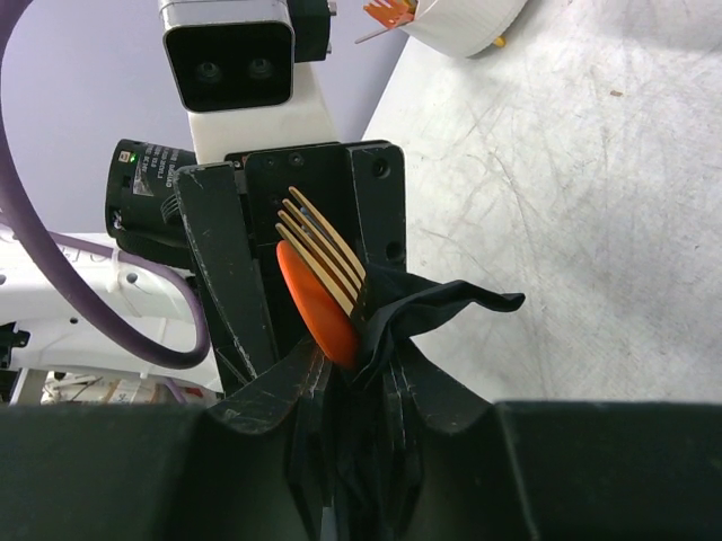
the spoon at (316,304) depth value (meters):
0.11
lens-to-point (432,382) distance (meters):
0.09
the napkin at (440,304)–the spoon at (316,304) distance (meters):
0.03
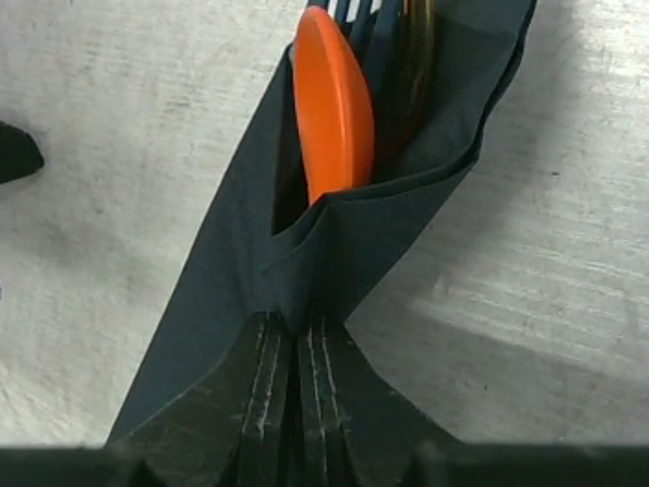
point (491,412) depth value (meters):
0.16
lens-to-orange spoon at (334,130) distance (meters):
0.13
the orange spoon at (334,130)–point (240,303) distance (meters):
0.05
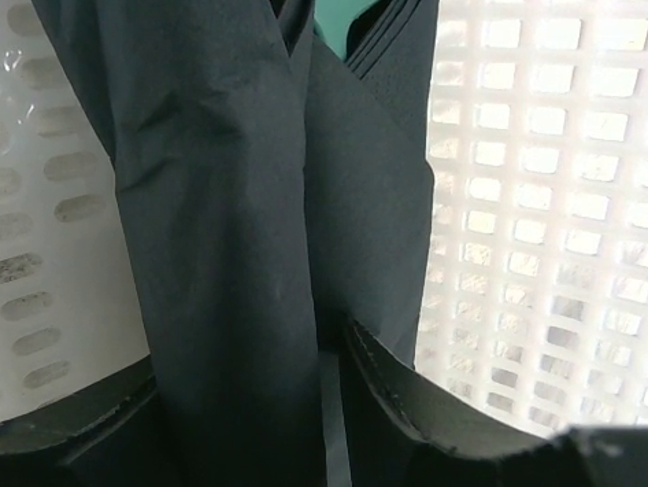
point (133,469) depth value (meters):
0.08
lens-to-rolled paper napkin at (213,205) distance (meters):
0.08
point (133,469)–the rolled paper napkin at (213,205) distance (meters):
0.04
